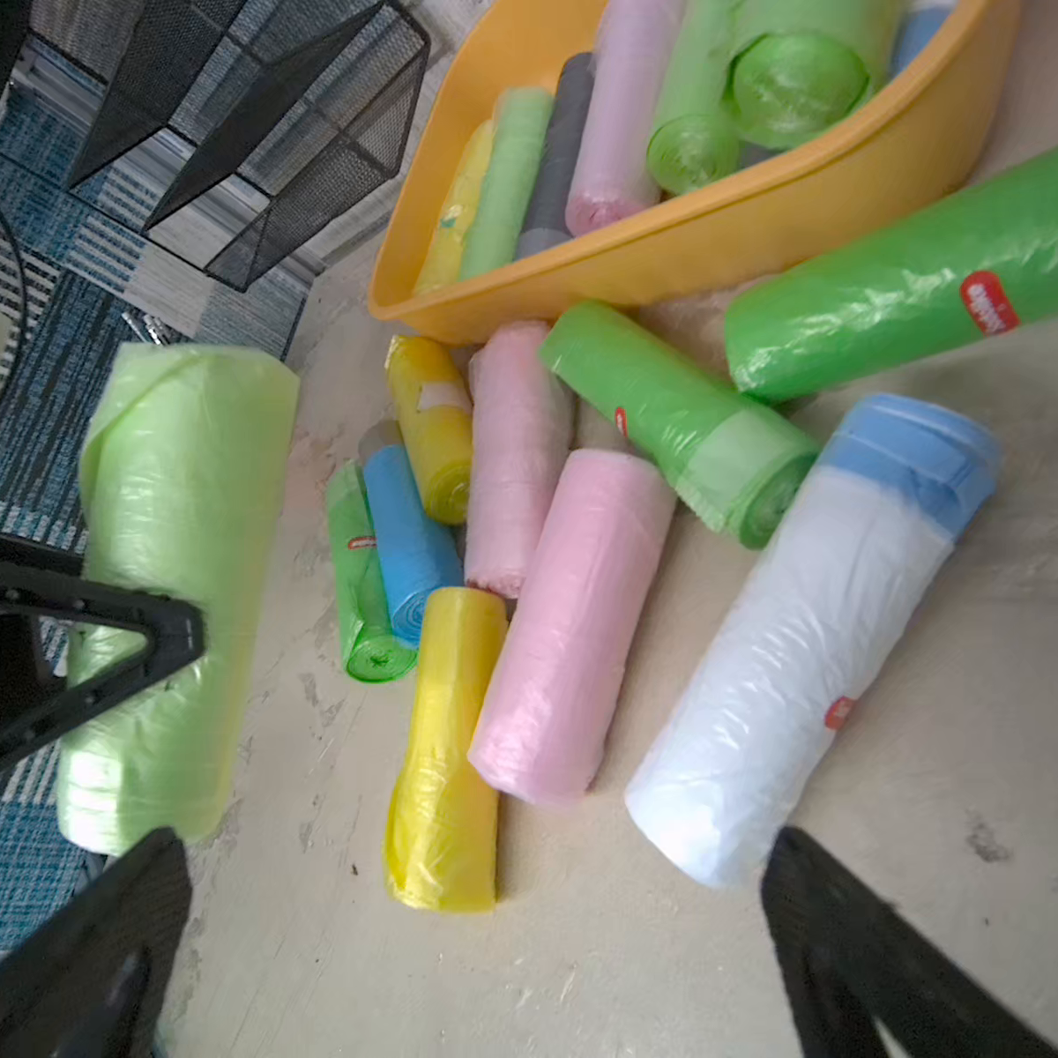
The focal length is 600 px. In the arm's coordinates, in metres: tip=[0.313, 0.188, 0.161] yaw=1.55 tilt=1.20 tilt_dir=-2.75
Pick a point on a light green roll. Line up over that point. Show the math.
Light green roll: pixel (527, 104)
Going straight down, the gripper lands at: (828, 896)
Offset right in the image ~ -0.039 m
Offset up in the image ~ 0.414 m
Image right, in the arm's axes = (cos(yaw), sin(yaw)) = (cos(1.55), sin(1.55)) = (0.021, 1.000)
Image up, in the arm's axes = (-sin(yaw), cos(yaw)) = (-1.000, 0.021)
Move = offset right * image right + offset up * image up = -0.039 * (0.021, 1.000) + 0.414 * (-1.000, 0.021) = (-0.415, -0.030) m
Goal = tip + move = (0.313, 0.188) + (-0.415, -0.030) = (-0.102, 0.158) m
Distance to move = sqrt((-0.415)**2 + (-0.030)**2) = 0.416 m
Lined up before moving (within 0.02 m)? 0.416 >= 0.02, so no
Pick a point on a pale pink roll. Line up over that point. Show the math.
Pale pink roll: pixel (551, 699)
Going straight down, the gripper lands at: (828, 896)
Offset right in the image ~ -0.068 m
Offset up in the image ~ 0.063 m
Image right, in the arm's axes = (cos(yaw), sin(yaw)) = (cos(1.55), sin(1.55)) = (0.021, 1.000)
Image up, in the arm's axes = (-sin(yaw), cos(yaw)) = (-1.000, 0.021)
Move = offset right * image right + offset up * image up = -0.068 * (0.021, 1.000) + 0.063 * (-1.000, 0.021) = (-0.064, -0.067) m
Goal = tip + move = (0.313, 0.188) + (-0.064, -0.067) = (0.249, 0.121) m
Distance to move = sqrt((-0.064)**2 + (-0.067)**2) = 0.093 m
Lined up before moving (within 0.02 m)? 0.093 >= 0.02, so no
